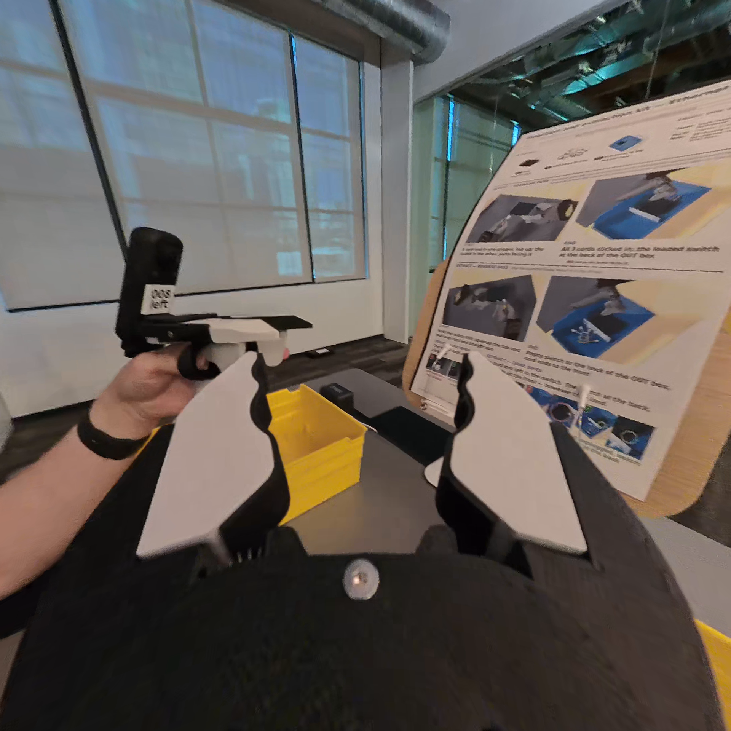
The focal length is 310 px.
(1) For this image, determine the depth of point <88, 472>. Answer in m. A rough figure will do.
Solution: 0.3 m.
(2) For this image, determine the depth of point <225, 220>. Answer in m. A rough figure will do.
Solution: 2.6 m.
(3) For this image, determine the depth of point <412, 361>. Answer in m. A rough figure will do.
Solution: 0.5 m.
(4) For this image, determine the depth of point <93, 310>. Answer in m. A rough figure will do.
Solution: 2.2 m.
